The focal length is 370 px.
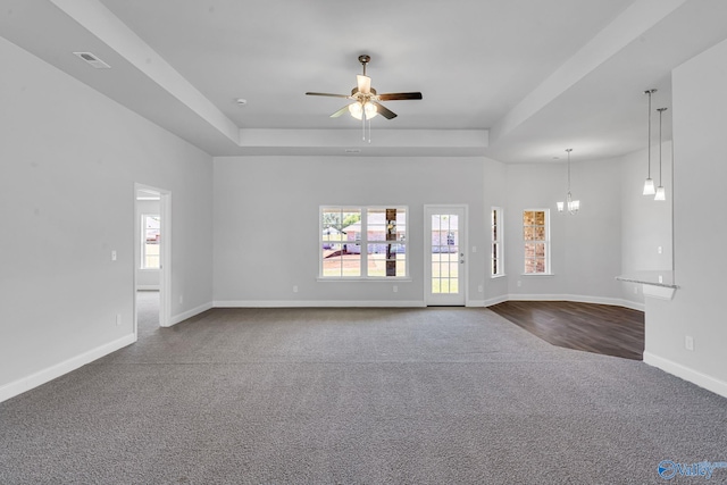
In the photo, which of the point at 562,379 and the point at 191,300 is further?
the point at 191,300

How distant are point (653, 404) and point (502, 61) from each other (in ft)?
11.1

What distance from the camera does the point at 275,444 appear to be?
7.41ft

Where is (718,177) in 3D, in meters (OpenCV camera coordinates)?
(2.88, -0.53, 2.98)

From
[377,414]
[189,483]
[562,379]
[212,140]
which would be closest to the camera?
[189,483]

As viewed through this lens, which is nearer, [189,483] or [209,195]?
[189,483]

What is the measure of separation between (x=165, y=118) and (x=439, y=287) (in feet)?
17.0

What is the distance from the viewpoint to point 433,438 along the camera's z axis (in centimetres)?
233

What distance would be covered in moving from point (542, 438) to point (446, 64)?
3.51 meters

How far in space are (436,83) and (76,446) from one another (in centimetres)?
461

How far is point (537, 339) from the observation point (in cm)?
466

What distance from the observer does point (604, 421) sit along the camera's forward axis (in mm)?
2523

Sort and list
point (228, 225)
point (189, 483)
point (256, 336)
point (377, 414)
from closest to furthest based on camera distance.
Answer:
point (189, 483) < point (377, 414) < point (256, 336) < point (228, 225)

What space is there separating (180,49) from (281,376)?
10.7ft

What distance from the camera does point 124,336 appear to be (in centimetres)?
437

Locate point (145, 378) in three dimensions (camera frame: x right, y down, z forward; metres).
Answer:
(-1.97, 1.23, 3.33)

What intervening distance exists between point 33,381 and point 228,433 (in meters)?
2.09

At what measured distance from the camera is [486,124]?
19.4 ft

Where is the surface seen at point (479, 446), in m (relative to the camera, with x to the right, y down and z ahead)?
(0.71, 1.24, 2.24)

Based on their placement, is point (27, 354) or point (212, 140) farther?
point (212, 140)

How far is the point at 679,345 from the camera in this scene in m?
3.36

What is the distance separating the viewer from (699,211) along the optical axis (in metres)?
3.14

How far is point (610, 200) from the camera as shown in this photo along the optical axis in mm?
7203
